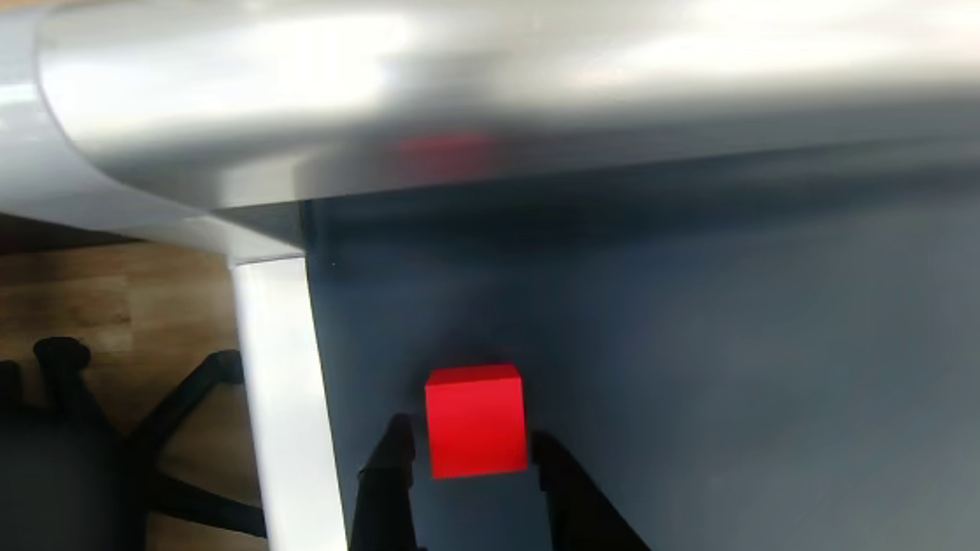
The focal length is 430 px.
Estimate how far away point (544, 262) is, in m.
0.187
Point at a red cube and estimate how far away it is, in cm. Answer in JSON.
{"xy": [475, 406], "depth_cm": 14.6}
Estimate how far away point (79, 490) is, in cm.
61.1
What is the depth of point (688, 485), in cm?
18.8
